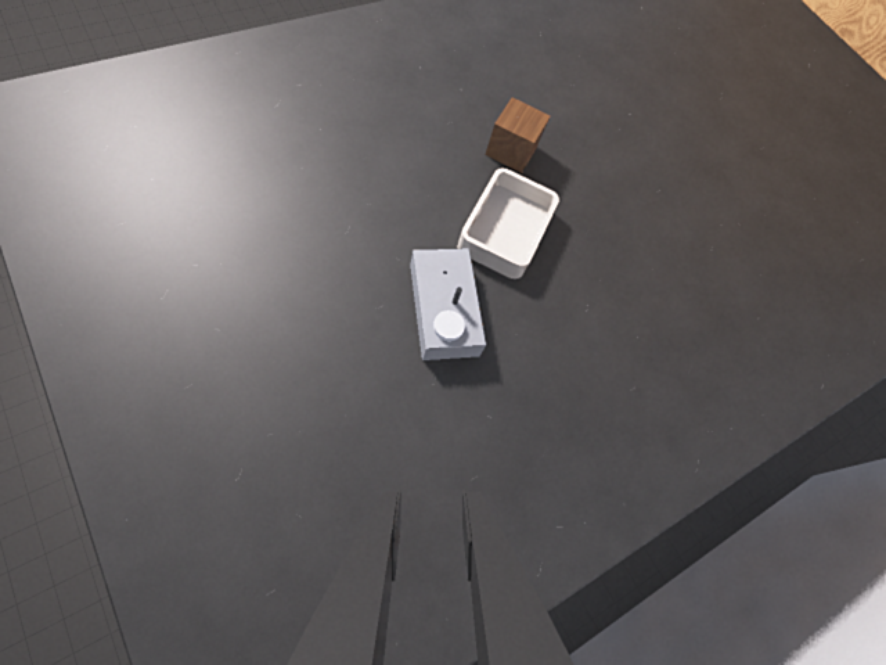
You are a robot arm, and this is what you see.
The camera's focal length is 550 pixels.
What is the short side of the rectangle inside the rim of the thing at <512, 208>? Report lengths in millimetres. 63 mm
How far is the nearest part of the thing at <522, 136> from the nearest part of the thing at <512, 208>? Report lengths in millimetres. 28 mm
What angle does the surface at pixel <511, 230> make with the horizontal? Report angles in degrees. 0 degrees
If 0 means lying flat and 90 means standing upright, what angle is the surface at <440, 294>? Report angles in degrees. 0 degrees
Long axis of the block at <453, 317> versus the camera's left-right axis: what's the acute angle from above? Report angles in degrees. 82 degrees
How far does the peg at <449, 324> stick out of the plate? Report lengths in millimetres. 6 mm
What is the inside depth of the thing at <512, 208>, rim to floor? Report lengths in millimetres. 21 mm
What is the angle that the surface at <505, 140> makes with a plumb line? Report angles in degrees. 0 degrees
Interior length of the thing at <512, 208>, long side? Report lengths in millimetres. 93 mm
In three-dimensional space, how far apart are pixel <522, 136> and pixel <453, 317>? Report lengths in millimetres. 219 mm
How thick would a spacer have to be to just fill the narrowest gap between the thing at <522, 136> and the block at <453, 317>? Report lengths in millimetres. 139 mm
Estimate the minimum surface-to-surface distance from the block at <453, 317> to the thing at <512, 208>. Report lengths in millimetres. 9 mm
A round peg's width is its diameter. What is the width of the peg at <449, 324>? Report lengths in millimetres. 27 mm
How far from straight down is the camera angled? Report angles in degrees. 26 degrees
